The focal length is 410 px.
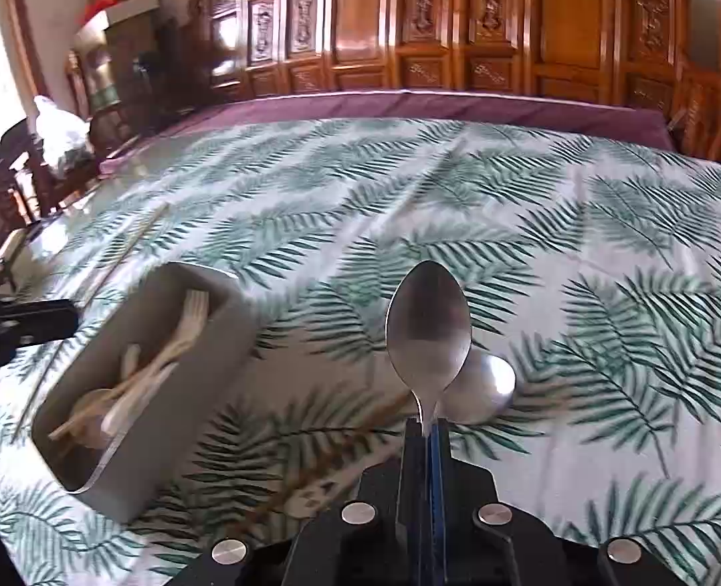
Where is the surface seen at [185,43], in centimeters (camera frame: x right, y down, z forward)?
(-92.9, -126.4, 167.4)

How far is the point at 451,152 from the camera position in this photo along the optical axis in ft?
1.76

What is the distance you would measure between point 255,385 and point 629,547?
0.921 ft

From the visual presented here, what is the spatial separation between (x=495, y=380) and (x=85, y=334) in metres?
0.45

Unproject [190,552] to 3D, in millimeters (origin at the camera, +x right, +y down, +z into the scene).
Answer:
(-117, 160, 210)

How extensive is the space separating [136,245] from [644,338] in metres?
0.62

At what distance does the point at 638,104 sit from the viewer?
2.952 feet

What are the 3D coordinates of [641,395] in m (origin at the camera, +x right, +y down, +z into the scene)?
(0.187, 0.067, 0.224)

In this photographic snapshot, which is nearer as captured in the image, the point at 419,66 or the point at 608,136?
the point at 608,136

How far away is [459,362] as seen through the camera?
0.13 m

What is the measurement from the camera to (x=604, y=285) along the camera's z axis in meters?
0.31

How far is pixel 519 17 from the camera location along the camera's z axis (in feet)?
3.19

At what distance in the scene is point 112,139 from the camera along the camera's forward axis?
1.57m

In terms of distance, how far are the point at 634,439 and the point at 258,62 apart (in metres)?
1.81

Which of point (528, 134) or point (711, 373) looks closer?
point (711, 373)

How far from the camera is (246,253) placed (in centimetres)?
44.2

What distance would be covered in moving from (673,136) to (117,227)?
4.008ft

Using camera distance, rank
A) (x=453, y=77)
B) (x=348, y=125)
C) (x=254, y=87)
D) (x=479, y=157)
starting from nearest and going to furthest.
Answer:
(x=479, y=157) → (x=348, y=125) → (x=453, y=77) → (x=254, y=87)

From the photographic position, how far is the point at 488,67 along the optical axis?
1.10m

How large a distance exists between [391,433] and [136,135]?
1951 mm

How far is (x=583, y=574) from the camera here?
55 millimetres

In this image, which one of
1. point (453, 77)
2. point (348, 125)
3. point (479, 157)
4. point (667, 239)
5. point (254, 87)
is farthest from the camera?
point (254, 87)

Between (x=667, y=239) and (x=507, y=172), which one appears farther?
(x=507, y=172)
